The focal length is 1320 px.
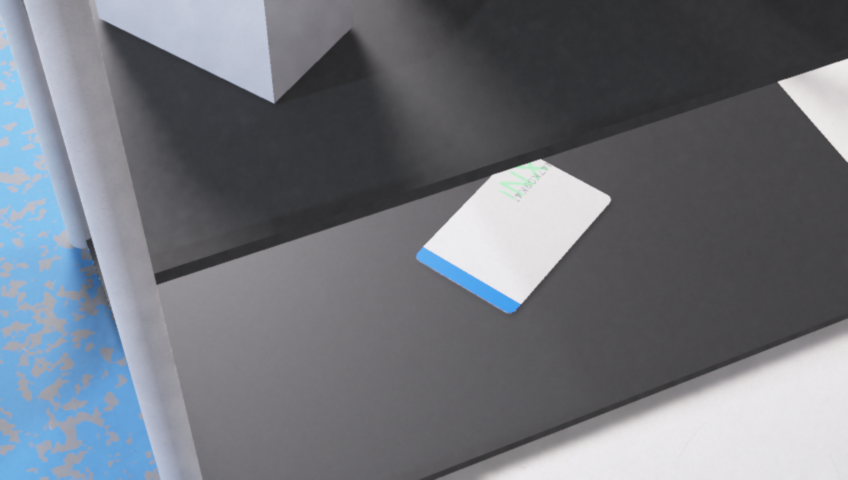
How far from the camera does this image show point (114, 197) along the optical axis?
0.335 meters

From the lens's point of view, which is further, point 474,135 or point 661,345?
point 661,345

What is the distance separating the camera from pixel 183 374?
56.4 cm

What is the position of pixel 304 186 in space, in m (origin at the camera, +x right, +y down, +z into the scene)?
(-0.036, -0.016, 0.395)

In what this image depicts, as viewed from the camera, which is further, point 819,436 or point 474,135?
point 819,436

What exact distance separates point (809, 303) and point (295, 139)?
0.944ft

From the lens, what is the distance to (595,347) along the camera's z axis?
0.575 m

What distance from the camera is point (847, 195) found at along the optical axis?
2.078ft

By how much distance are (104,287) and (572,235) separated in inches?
8.44

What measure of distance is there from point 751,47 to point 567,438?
7.62 inches

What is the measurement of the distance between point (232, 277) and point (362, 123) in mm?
205

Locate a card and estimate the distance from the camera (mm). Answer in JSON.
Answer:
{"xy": [513, 232], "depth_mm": 615}

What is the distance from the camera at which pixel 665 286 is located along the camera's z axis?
1.959ft

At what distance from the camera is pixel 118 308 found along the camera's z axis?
0.371m

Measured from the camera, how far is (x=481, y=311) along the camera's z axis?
23.11 inches

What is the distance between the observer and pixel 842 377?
57.4 cm

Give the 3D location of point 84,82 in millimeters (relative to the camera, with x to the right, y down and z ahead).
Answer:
(-78, -36, 304)
